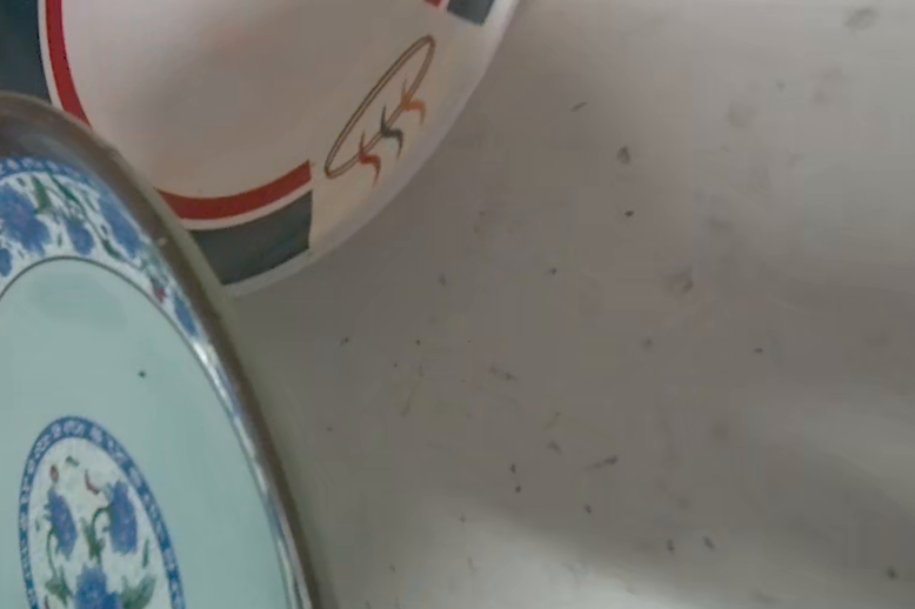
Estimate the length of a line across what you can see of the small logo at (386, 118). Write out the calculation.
Real size ≈ 2.8 cm
Opposite edges: (354, 167), (434, 47)
Size in the image = √((434 - 354)² + (167 - 47)²) = 144 px
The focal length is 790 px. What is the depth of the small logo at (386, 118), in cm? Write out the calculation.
Distance = focal length × real size / size in the image = 790 × 2.8 / 144 = 15.4 cm
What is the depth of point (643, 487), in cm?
14.2
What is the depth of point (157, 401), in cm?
12.2
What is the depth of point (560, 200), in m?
0.153
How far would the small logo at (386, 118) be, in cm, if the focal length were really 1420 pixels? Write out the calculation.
Distance = focal length × real size / size in the image = 1420 × 2.8 / 144 = 27.6 cm
